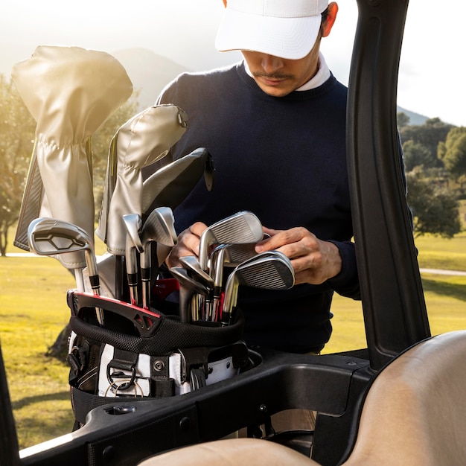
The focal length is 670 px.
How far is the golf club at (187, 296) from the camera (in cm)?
88.0
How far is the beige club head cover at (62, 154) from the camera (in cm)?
85.5
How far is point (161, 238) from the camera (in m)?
0.85
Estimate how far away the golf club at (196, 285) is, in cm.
89.3
